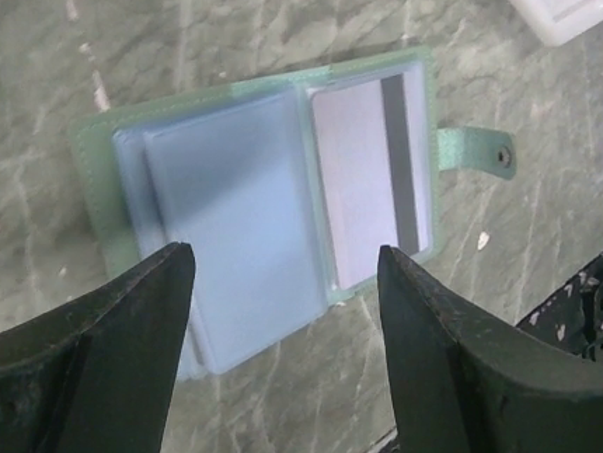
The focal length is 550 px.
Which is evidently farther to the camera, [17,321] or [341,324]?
[341,324]

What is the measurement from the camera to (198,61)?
0.620 ft

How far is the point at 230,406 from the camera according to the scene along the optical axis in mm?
234

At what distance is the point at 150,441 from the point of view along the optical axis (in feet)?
0.39

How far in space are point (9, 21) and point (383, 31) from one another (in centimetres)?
14.6

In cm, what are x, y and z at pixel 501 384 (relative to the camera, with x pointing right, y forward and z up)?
(2.3, 6.4, -1.8)

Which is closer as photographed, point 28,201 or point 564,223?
point 28,201

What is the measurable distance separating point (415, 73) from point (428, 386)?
16.8 centimetres

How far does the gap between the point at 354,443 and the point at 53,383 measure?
9.24 inches

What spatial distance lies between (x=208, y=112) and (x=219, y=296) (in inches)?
2.59

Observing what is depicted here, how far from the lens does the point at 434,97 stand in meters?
0.25

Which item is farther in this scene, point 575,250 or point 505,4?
point 575,250

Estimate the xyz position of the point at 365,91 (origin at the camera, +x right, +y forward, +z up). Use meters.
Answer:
(0.026, 0.221, 0.055)

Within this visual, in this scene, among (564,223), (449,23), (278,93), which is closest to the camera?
(278,93)

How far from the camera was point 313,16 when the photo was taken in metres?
0.21

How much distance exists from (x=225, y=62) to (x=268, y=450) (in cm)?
17.0

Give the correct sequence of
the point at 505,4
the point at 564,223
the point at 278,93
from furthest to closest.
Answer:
the point at 564,223
the point at 505,4
the point at 278,93

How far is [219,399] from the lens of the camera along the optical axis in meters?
0.23

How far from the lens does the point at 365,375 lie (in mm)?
278

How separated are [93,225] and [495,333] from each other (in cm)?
13.8

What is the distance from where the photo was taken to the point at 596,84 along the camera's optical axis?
344mm

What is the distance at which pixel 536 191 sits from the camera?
0.33 m

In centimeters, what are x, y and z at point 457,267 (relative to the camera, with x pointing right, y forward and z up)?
(8.5, 30.1, -2.2)
